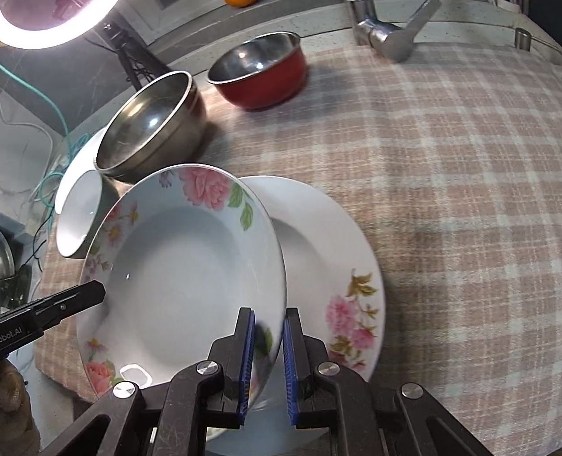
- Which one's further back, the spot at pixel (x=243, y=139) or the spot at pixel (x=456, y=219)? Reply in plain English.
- Of the pair the spot at pixel (x=243, y=139) and the spot at pixel (x=456, y=219), the one farther out is the spot at pixel (x=243, y=139).
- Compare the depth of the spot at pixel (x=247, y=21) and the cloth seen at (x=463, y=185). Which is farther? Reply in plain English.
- Between the cloth seen at (x=463, y=185) and the spot at pixel (x=247, y=21), the one that lies farther from the camera is the spot at pixel (x=247, y=21).
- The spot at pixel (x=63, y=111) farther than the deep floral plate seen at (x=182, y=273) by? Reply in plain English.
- The difference in camera distance, the spot at pixel (x=63, y=111) minus the deep floral plate seen at (x=182, y=273), is 33.0cm.
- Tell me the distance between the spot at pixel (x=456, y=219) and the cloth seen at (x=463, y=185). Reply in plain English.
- In the real scene, the spot at pixel (x=456, y=219) and the cloth seen at (x=463, y=185) are separated by 3.1cm, point to point.
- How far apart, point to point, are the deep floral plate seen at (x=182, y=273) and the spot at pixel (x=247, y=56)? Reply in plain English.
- A straight line from the deep floral plate seen at (x=182, y=273) to the spot at pixel (x=247, y=56) would be 27.0cm long.
